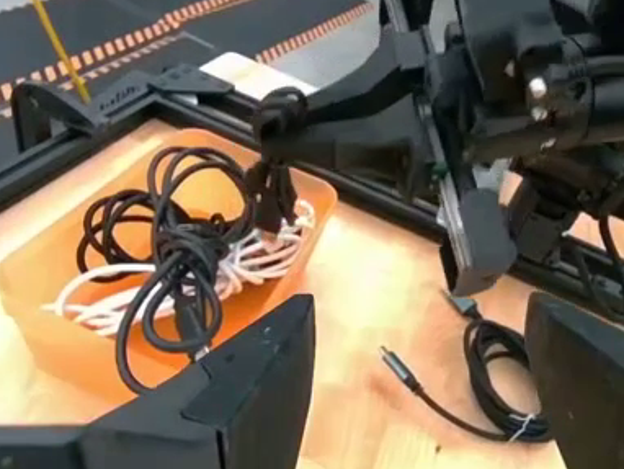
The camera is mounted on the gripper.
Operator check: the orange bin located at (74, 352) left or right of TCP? That's left.
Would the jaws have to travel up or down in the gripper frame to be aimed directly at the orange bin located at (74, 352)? Move down.
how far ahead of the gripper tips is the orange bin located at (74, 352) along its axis About 5.0 inches, forward only.
